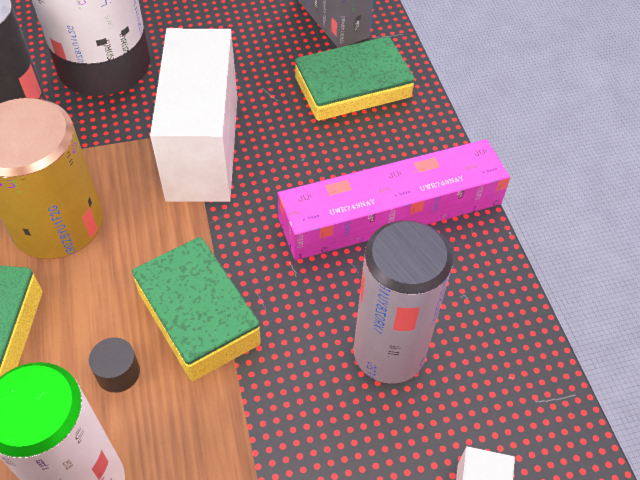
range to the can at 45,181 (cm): 55
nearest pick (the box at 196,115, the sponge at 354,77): box
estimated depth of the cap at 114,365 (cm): 54
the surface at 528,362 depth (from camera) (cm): 58
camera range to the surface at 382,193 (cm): 62
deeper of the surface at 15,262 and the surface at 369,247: surface at 15,262
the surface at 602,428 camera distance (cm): 55
